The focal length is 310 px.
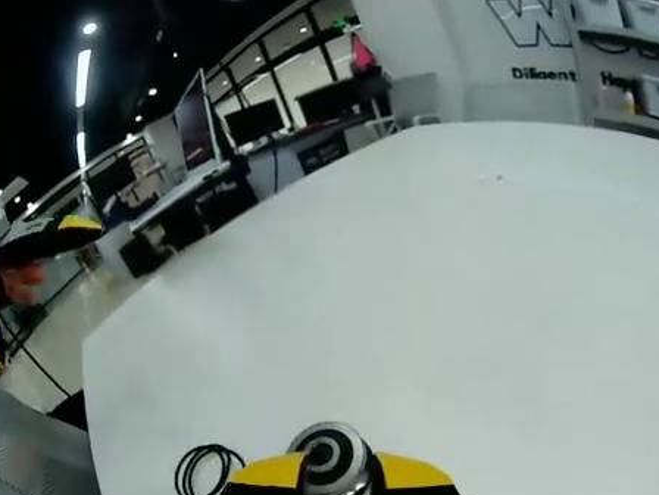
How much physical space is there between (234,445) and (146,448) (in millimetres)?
90

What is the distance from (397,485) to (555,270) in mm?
222

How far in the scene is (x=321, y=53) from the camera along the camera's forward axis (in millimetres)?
3071

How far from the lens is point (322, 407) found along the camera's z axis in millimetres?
172

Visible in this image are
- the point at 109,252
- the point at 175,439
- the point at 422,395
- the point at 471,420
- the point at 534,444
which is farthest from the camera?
the point at 109,252

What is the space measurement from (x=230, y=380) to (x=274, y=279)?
138 millimetres

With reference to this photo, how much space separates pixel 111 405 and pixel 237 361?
0.17m

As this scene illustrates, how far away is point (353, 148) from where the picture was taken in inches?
85.07

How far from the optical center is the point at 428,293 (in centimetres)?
23.4

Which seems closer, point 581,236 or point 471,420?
point 471,420

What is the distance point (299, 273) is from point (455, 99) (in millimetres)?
2041

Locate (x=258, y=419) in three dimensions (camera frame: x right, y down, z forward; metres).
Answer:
(-0.048, 0.110, 0.178)

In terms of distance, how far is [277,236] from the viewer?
0.45 m

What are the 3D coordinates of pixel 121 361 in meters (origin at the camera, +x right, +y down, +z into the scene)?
(-0.258, 0.127, 0.302)

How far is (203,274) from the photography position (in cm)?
42.9

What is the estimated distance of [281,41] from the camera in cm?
324.0

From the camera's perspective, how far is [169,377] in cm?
24.5

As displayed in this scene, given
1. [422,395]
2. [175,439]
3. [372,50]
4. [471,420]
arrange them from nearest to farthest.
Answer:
1. [471,420]
2. [422,395]
3. [175,439]
4. [372,50]

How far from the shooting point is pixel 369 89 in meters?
2.07

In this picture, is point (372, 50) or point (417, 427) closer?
point (417, 427)

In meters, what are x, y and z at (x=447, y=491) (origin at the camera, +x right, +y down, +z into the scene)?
(0.033, 0.065, 0.061)

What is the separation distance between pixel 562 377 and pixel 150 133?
551.6 cm

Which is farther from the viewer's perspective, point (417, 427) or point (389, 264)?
point (389, 264)
